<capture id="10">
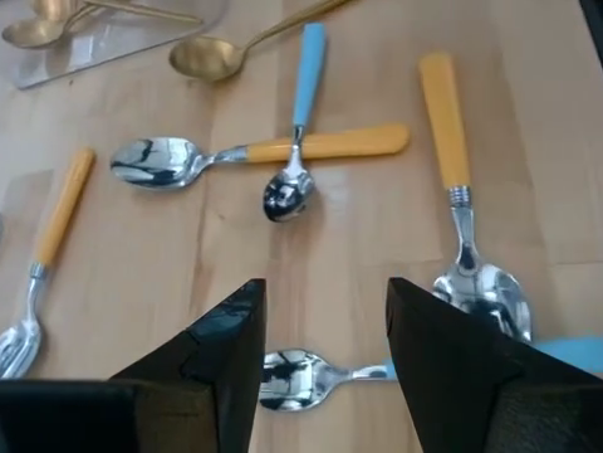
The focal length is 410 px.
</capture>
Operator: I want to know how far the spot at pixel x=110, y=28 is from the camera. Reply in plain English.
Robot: The distance from the camera to the spot at pixel x=110, y=28 is 37.2 cm.
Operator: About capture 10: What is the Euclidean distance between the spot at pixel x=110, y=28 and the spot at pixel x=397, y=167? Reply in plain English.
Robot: The Euclidean distance from the spot at pixel x=110, y=28 to the spot at pixel x=397, y=167 measures 31.0 cm.
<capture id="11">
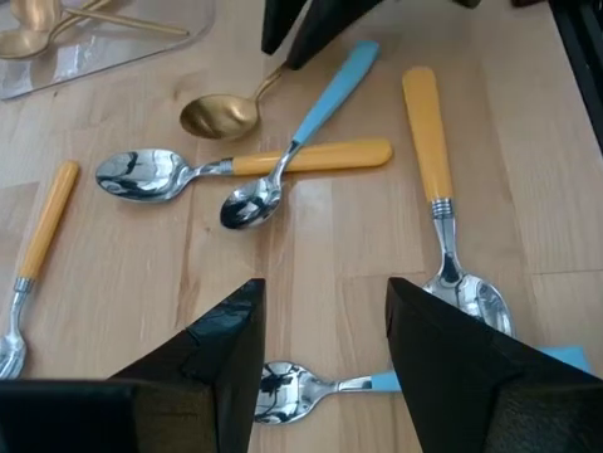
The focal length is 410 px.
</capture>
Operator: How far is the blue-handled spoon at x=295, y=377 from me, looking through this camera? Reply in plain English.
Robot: The distance from the camera to the blue-handled spoon at x=295, y=377 comes out to 19.7 cm.
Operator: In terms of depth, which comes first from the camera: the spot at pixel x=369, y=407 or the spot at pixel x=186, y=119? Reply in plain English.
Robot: Of the two, the spot at pixel x=369, y=407 and the spot at pixel x=186, y=119, the one nearest the camera is the spot at pixel x=369, y=407.
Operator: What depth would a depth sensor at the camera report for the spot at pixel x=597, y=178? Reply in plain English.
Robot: The estimated depth of the spot at pixel x=597, y=178 from the camera is 20.6 cm.
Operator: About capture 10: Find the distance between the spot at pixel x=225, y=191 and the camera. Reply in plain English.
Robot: The camera sees the spot at pixel x=225, y=191 at a depth of 26.1 cm.
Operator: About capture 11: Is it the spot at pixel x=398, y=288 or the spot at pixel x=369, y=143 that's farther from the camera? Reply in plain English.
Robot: Measured from the camera, the farther of the spot at pixel x=398, y=288 and the spot at pixel x=369, y=143 is the spot at pixel x=369, y=143.
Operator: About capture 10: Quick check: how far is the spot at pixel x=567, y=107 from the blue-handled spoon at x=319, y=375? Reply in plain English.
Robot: Measured in 3D, the distance from the spot at pixel x=567, y=107 to the blue-handled spoon at x=319, y=375 is 19.0 cm.
